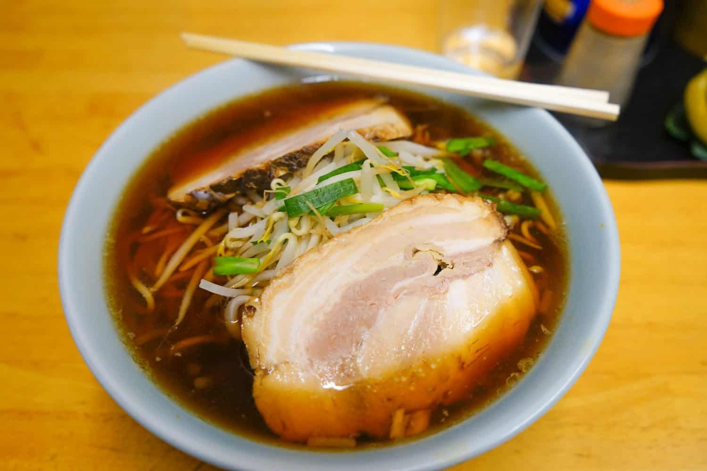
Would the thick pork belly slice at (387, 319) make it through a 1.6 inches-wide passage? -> no
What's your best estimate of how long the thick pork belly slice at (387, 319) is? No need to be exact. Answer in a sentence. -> I'd guess 4 inches.
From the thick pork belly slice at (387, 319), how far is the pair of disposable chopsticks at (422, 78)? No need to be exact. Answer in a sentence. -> I get 5 inches.
